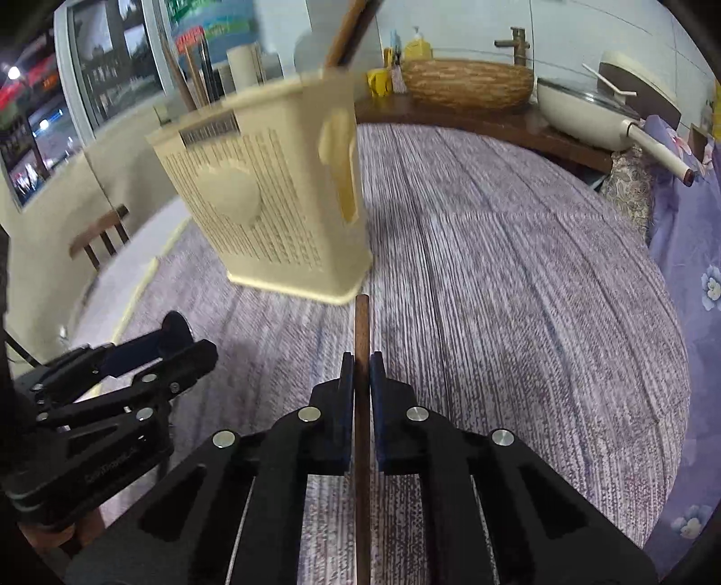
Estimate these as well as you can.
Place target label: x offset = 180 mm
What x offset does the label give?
180 mm

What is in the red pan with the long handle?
The pan with the long handle is white, not red, and its contents can't be seen.

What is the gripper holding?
The gripper is holding a thin brown wooden stick, like a chopstick.

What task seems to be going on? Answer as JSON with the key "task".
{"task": "putting a chopstick into the utensil holder"}

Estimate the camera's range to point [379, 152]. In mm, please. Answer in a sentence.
As far as I can tell, point [379, 152] is 396 mm from the camera.

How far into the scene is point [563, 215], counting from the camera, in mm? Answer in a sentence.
From where the picture was taken, point [563, 215] is about 246 mm away.

